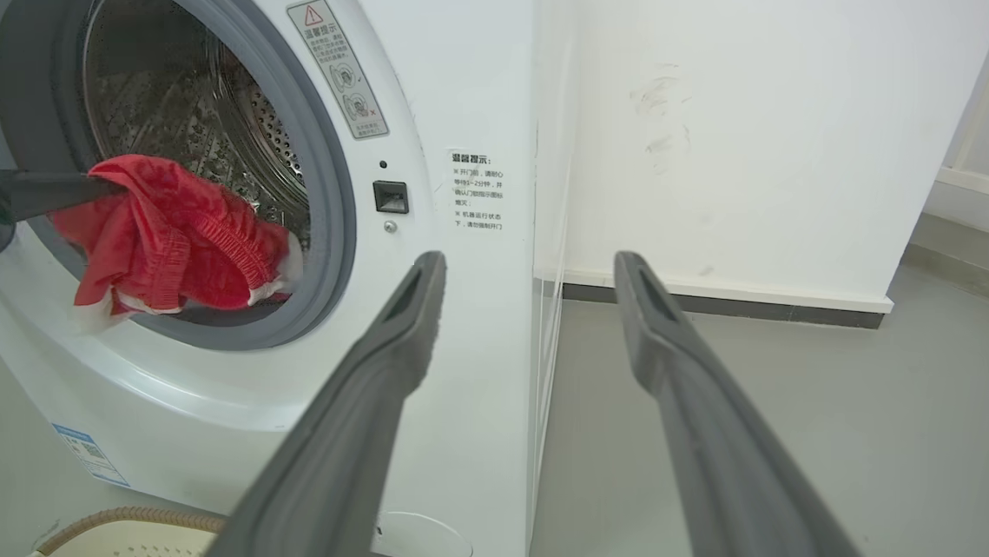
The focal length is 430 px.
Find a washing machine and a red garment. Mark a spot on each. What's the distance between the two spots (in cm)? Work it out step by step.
Washing machine: pixel (338, 64), depth ~ 25.4 cm
Red garment: pixel (175, 241), depth ~ 33.0 cm
Difference across the image ~ 19.5 cm
Depth difference = 33.0 - 25.4 = 7.6 cm
Straight-line distance = sqrt(difference across the image**2 + depth difference**2) = sqrt(19.5**2 + 7.6**2) = 20.9 cm
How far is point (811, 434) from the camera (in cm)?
68.5
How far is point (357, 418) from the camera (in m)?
0.067
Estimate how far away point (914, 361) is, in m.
0.824
